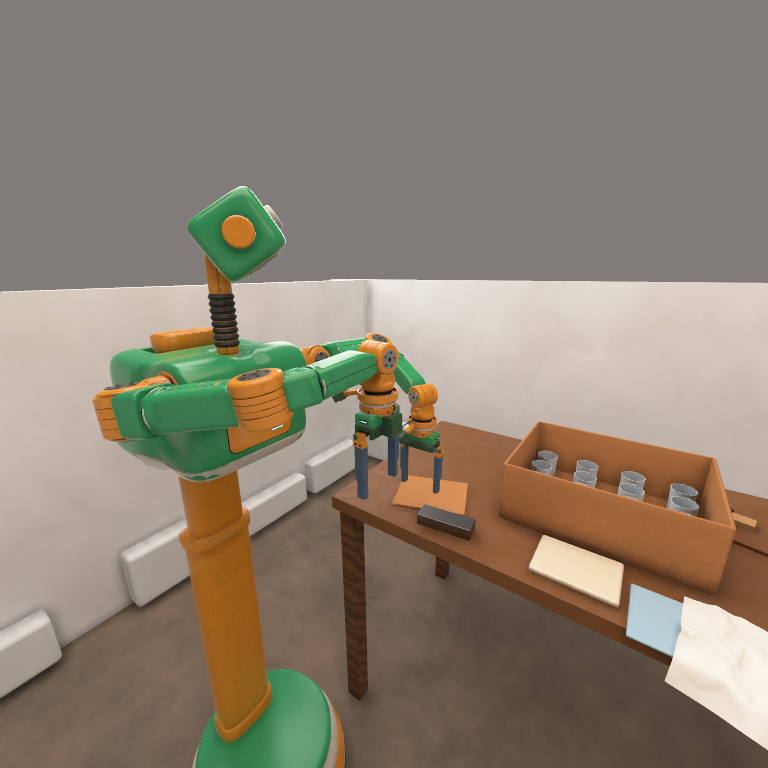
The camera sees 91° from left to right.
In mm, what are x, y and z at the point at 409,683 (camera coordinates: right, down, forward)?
(91, 1067, 1328)

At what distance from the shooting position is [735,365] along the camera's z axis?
1.607 meters

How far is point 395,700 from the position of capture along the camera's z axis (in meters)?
1.275

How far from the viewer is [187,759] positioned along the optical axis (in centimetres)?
112.4

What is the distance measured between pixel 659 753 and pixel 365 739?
2.936 ft

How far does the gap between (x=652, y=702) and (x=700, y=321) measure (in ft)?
4.874

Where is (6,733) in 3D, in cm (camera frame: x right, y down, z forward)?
(-120.6, 111.6, 119.1)

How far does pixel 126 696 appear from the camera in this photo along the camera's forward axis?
4.241 feet

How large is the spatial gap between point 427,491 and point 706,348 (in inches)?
58.68

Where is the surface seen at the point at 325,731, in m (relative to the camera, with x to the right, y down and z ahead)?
(-0.160, 0.952, 1.021)

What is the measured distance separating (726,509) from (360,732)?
4.031 ft

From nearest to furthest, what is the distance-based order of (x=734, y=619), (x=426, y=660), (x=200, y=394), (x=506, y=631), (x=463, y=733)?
(x=200, y=394)
(x=734, y=619)
(x=463, y=733)
(x=426, y=660)
(x=506, y=631)

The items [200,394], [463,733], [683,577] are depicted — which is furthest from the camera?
[463,733]

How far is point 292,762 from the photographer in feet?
3.140

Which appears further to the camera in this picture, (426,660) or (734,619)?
(426,660)

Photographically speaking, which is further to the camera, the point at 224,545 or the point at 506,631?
the point at 506,631

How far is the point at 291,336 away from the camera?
2.150 metres

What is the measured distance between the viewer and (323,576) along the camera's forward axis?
1796mm

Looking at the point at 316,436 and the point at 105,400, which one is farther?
the point at 316,436

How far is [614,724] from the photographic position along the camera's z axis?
1.204m

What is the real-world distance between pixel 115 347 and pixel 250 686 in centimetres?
125.6

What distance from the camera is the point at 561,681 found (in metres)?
1.331

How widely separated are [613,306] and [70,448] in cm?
239.8
